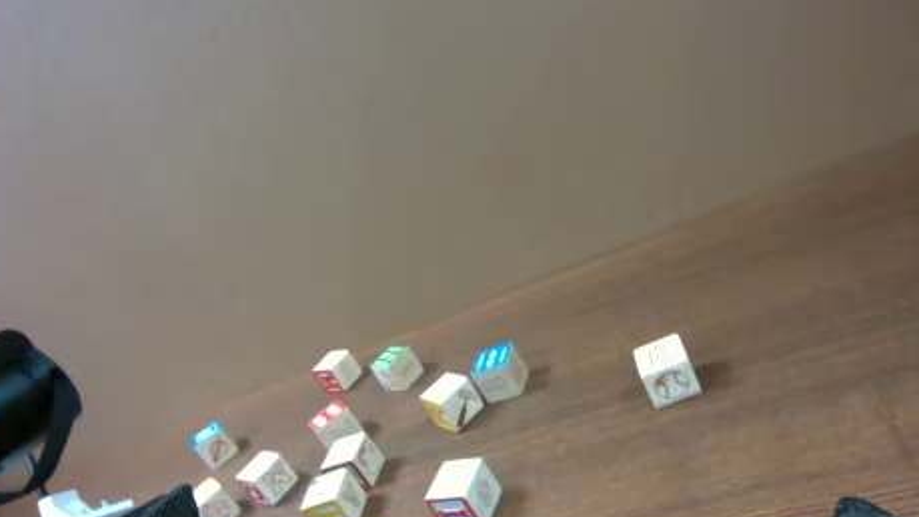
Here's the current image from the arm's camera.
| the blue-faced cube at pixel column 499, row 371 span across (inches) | 1.4 |
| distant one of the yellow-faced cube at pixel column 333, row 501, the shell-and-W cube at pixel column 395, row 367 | shell-and-W cube |
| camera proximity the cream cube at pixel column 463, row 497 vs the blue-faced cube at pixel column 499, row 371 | cream cube |
